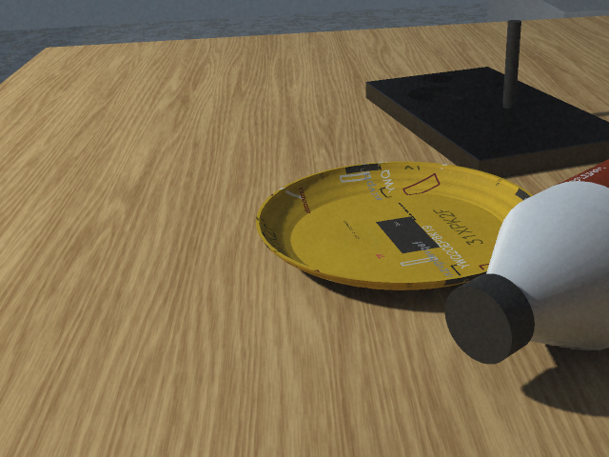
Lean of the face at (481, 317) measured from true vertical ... 0°
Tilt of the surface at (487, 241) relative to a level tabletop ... 0°
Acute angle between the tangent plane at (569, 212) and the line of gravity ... 60°
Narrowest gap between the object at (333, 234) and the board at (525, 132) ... 0.021 meters
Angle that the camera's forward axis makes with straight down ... 65°
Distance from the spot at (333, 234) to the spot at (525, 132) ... 0.180 meters
